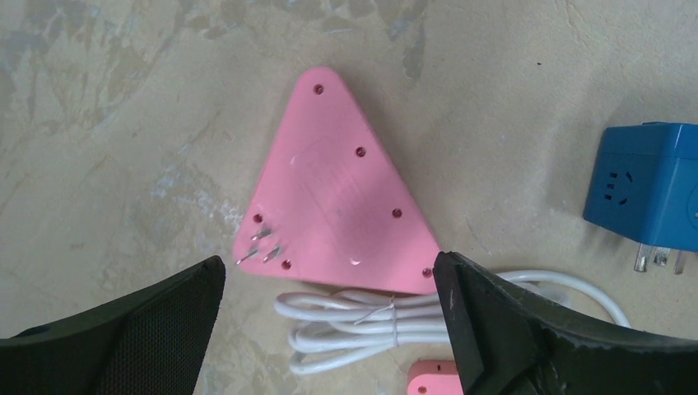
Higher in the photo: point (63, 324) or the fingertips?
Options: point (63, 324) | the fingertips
the fingertips
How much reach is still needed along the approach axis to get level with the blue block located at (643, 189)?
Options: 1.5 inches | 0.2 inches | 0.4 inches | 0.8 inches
1.5 inches
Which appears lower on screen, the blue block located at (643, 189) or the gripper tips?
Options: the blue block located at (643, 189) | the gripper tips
the gripper tips
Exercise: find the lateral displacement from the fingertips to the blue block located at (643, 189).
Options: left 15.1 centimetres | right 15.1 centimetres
right 15.1 centimetres
